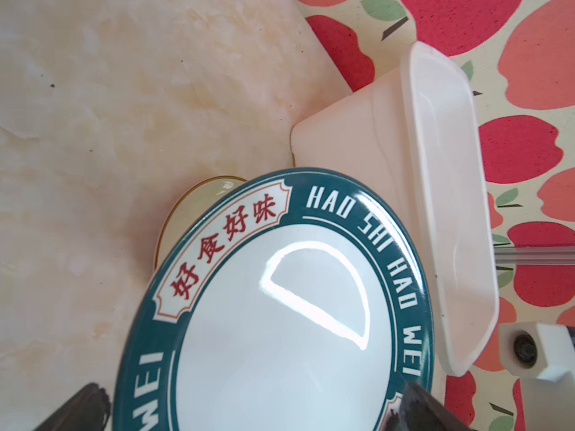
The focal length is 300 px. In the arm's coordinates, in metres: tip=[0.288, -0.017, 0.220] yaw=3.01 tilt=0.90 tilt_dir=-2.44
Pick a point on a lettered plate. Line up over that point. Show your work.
Lettered plate: at (281, 337)
Spot straight below the gripper: (187, 370)
Offset right in the picture: about 0.047 m
Offset up in the picture: about 0.007 m
Picture right, in the arm's axes = (cos(yaw), sin(yaw)) = (cos(3.01), sin(3.01)) = (-0.991, 0.131)
Picture up, in the arm's axes = (-sin(yaw), cos(yaw)) = (-0.131, -0.991)
Move = offset right * picture right + offset up * picture up = 0.047 * (-0.991, 0.131) + 0.007 * (-0.131, -0.991) = (-0.047, -0.001) m
New position = tip + move = (0.288, -0.017) + (-0.047, -0.001) = (0.241, -0.018) m
Length of the move = sqrt((-0.047)^2 + (-0.001)^2) = 0.047 m
Lined up before moving (within 0.02 m)? 0.047 >= 0.02, so no
